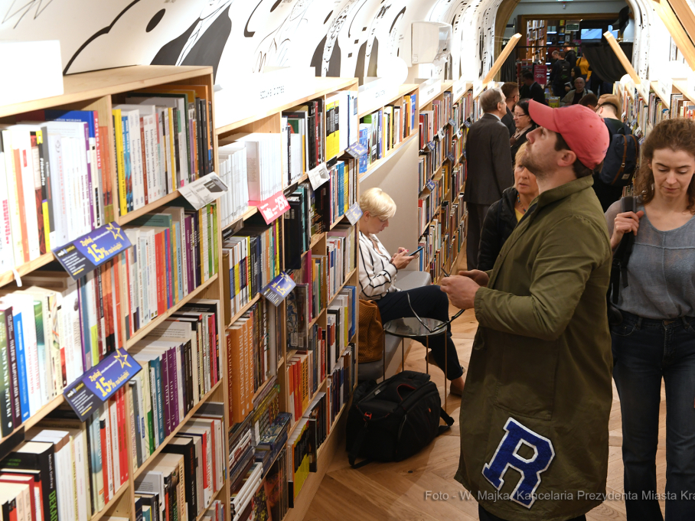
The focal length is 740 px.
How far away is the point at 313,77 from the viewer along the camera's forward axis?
390 cm

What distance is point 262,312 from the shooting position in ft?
9.69

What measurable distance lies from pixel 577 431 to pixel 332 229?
7.18 feet

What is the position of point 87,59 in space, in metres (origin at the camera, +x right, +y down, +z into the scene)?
(-0.88, -0.68, 2.52)

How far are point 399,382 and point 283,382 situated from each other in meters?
1.15

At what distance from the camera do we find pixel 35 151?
1541 millimetres

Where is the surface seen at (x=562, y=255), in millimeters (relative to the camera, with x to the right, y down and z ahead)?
(600, -13, 2044)

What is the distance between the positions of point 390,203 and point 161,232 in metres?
2.74

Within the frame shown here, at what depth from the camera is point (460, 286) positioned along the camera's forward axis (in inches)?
87.8

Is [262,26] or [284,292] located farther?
[262,26]

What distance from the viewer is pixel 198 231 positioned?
2331 millimetres

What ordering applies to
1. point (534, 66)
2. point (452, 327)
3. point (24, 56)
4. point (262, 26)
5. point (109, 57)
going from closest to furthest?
point (24, 56)
point (109, 57)
point (262, 26)
point (452, 327)
point (534, 66)

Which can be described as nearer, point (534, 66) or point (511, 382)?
point (511, 382)

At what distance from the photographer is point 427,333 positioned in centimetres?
418

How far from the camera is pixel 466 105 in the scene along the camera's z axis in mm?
9835

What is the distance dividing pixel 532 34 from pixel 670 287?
18208 millimetres

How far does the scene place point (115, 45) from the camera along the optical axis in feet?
8.83

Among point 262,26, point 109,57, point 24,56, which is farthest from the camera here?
point 262,26

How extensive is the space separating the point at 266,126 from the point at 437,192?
14.5ft

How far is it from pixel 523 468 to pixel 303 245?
1497 mm

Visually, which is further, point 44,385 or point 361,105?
point 361,105

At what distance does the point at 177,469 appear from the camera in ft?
7.39

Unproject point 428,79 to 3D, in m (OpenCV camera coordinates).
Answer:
(0.83, -1.85, 7.50)
